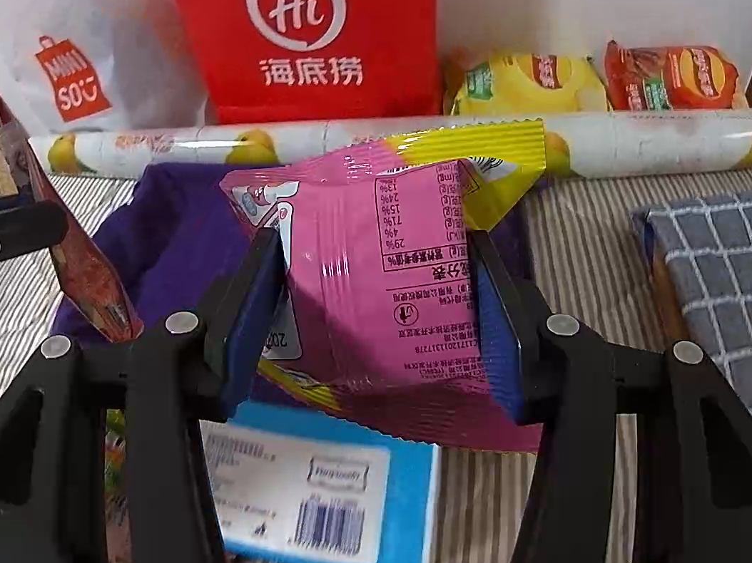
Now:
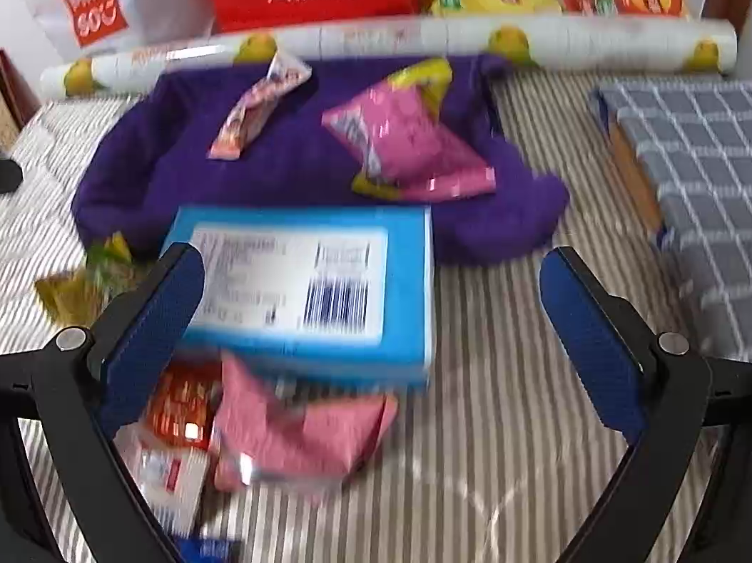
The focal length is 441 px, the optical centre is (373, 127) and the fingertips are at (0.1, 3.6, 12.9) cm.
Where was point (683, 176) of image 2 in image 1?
[728, 335]
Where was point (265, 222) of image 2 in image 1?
[253, 420]
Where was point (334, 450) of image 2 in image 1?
out of view
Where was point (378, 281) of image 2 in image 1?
[376, 504]
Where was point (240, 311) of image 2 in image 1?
[229, 517]
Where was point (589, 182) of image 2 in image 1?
[625, 334]
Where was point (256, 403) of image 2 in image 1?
out of view
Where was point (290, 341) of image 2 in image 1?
[280, 556]
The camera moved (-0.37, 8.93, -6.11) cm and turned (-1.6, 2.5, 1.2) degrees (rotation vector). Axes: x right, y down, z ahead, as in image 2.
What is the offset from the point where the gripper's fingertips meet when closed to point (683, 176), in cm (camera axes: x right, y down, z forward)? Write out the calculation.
In image 1: (728, 335)
Lens distortion: too large to triangulate
Depth ≈ 26.2 cm
Right of the camera ≈ 22.7 cm
Down from the camera ≈ 3.6 cm
From the fingertips = (right, down, depth) − fingertips = (22.7, 3.6, 26.2) − (0.1, 3.6, 12.9) = (22.6, 0.0, 13.3) cm
Would closing now pinch that exact spot? no
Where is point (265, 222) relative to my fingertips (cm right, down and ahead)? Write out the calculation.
In image 1: (253, 420)
Lens distortion: too large to triangulate
Depth ≈ 24.3 cm
Right of the camera ≈ -6.2 cm
Down from the camera ≈ 5.5 cm
From the fingertips = (right, down, depth) − fingertips = (-6.2, 5.5, 24.3) − (0.1, 3.6, 12.9) = (-6.3, 1.9, 11.4) cm
Would closing now pinch that exact spot? no
